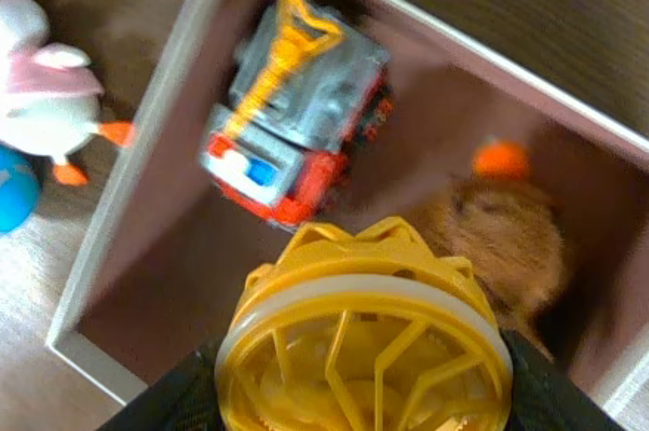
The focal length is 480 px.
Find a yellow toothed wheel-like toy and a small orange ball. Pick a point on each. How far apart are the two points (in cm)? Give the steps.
Yellow toothed wheel-like toy: at (367, 368), depth ≈ 7.9 cm
Small orange ball: at (501, 163), depth ≈ 20.6 cm
Offset in the image plane ≈ 7.4 cm
Depth offset = 20.6 - 7.9 = 12.7 cm
Straight-line distance = √(offset in the image plane² + depth offset²) = √(7.4² + 12.7²) = 14.7 cm
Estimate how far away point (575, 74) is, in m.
0.228
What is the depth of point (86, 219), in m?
0.303
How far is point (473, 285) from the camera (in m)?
0.085
